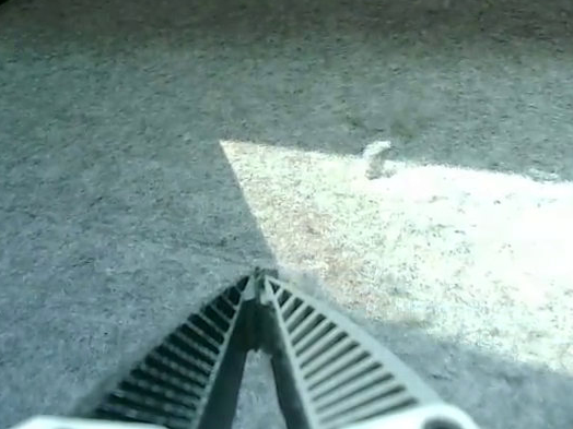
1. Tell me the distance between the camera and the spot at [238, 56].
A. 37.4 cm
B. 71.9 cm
A
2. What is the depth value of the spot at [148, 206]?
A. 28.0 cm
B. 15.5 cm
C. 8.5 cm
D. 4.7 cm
A
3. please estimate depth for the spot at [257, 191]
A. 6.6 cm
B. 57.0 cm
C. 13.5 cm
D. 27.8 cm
D
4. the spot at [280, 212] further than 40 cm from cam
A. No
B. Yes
A
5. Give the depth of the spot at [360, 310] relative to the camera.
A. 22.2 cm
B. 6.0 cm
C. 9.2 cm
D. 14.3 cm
A
